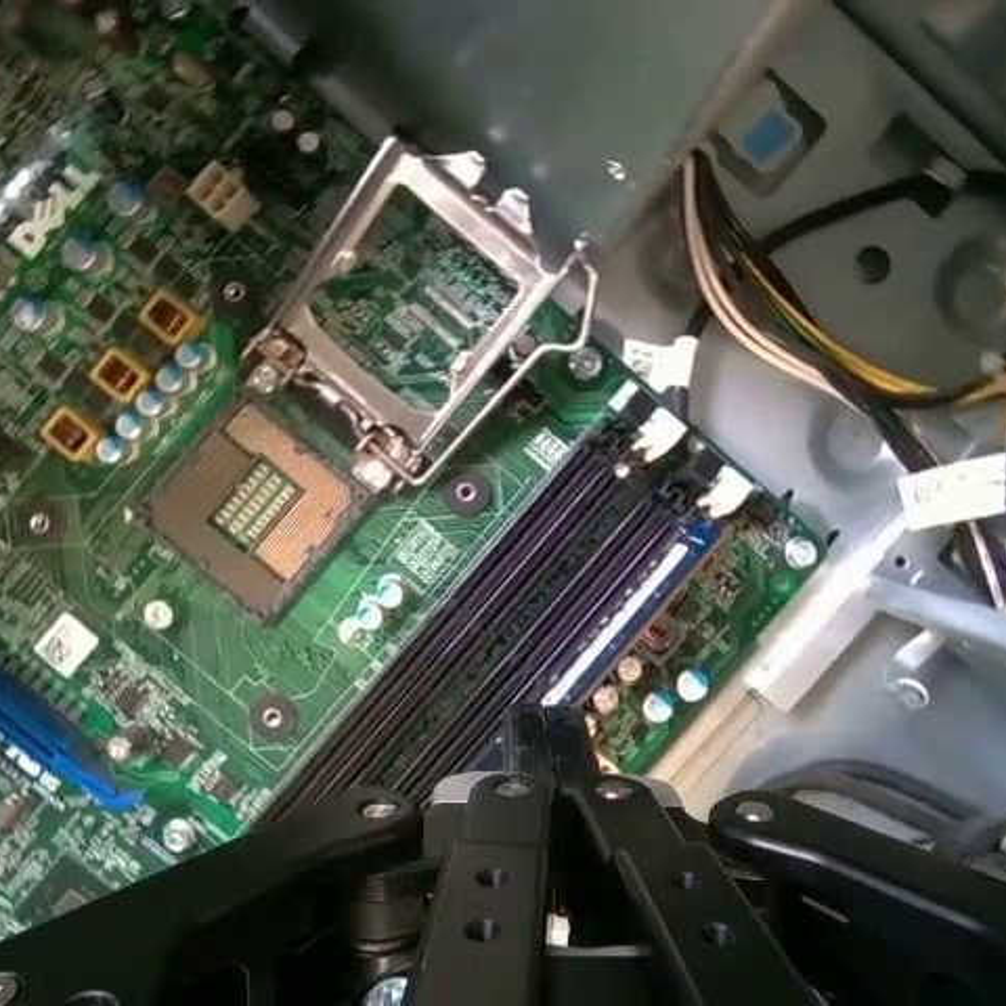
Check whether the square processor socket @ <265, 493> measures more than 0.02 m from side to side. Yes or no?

Yes.

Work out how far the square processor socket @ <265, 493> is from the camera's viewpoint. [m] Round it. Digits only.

0.20

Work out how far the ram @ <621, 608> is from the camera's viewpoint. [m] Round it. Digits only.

0.20

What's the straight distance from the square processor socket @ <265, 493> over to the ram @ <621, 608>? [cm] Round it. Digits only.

9

